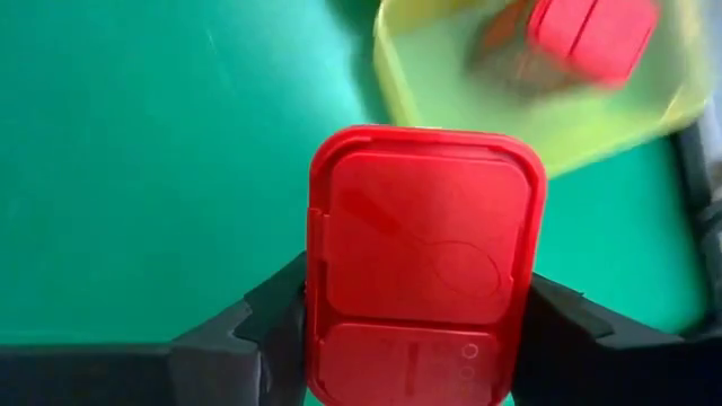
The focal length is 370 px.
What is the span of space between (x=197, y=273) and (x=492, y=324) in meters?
0.233

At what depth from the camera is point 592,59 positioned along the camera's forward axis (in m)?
0.192

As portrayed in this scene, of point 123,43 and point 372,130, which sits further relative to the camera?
point 123,43

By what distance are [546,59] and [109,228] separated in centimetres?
28.9

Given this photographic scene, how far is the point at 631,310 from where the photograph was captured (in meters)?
0.319

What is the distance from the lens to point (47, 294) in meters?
0.244

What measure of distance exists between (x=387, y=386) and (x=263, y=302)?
0.033m

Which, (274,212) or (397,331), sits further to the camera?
(274,212)

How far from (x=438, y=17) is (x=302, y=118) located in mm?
115

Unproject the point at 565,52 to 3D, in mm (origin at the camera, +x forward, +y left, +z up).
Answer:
(191, -104, 80)

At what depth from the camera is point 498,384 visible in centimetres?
7.9

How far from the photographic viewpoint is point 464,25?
252 mm

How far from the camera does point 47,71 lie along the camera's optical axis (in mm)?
224

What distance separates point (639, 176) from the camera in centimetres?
29.7

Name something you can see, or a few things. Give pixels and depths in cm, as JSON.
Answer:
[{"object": "small red-topped square spice box", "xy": [423, 265], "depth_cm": 7.4}]

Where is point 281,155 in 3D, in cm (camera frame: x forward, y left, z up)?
(25.3, 5.7, 3.5)

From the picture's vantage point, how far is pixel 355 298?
0.076m

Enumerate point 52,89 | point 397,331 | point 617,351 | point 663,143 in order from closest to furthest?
point 617,351 → point 397,331 → point 52,89 → point 663,143
